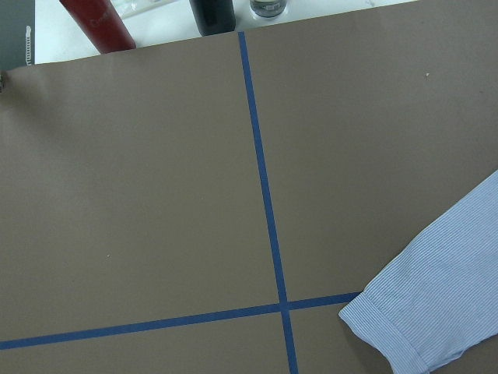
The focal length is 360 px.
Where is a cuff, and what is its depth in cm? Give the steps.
Pixel: (366, 319)
Edge pixels: (377, 348), (397, 329)
Size in the image = sqrt((397 - 377)^2 + (348 - 329)^2) = 28 px
Actual size ≈ 3.2 cm
Distance = focal length * actual size / size in the image = 360 * 3.2 / 28 = 41.1 cm
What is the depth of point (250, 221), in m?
0.476
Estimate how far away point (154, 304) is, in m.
0.459
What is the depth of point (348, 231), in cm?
46.5
